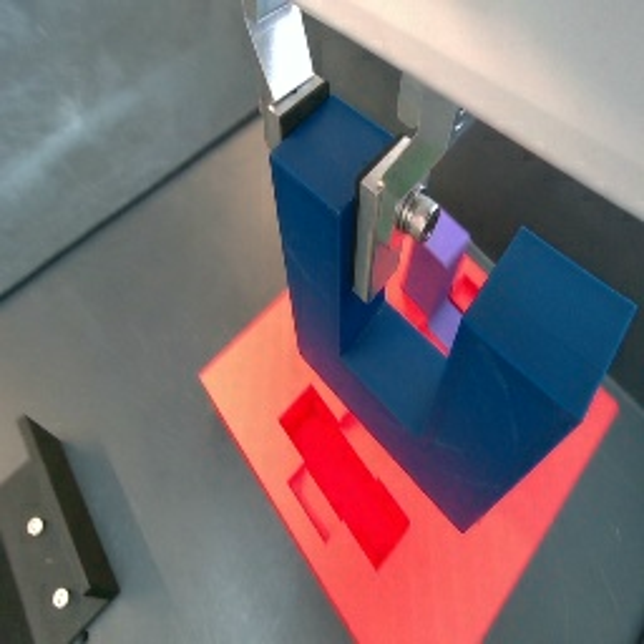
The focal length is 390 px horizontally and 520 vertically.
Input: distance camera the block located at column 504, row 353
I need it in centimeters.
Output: 9.7 cm.
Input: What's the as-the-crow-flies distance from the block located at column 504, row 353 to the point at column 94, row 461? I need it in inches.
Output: 13.8 in.
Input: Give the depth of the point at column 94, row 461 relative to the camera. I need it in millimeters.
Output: 339 mm.
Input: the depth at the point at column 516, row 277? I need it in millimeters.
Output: 105 mm.
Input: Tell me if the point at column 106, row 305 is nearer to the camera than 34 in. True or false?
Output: True.
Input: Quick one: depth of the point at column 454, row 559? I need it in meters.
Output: 0.258 m.
